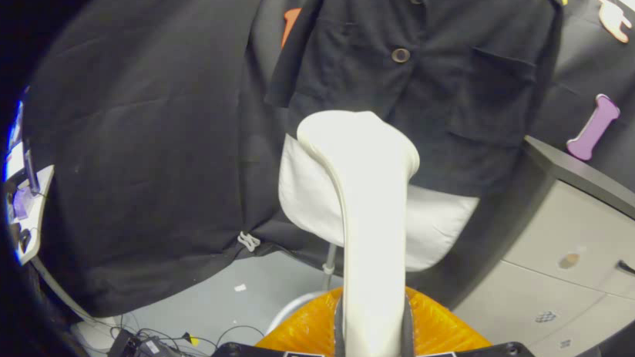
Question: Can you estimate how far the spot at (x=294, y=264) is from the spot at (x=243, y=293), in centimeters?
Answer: 39.8

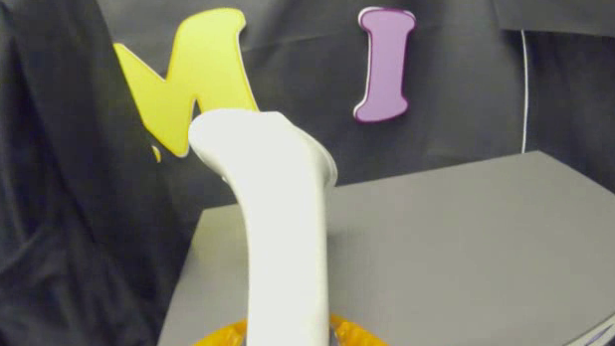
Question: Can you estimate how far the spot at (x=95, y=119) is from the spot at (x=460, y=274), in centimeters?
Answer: 31.5

